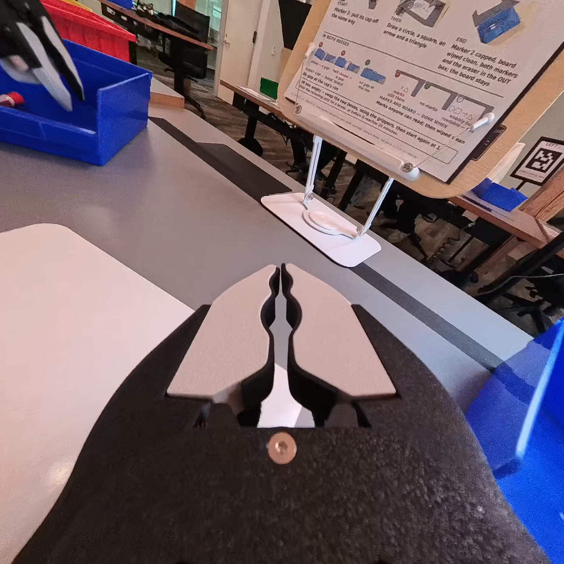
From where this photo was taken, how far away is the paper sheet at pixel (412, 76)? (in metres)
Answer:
about 0.296 m
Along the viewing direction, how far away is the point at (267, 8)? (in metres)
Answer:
about 3.778 m
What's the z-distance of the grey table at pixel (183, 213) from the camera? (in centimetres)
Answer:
about 34.7 cm
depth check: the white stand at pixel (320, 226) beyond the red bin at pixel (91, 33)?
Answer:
no
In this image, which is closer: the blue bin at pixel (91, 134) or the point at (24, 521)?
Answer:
the point at (24, 521)
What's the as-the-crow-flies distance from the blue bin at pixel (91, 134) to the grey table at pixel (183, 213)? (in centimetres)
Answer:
about 15.4 cm
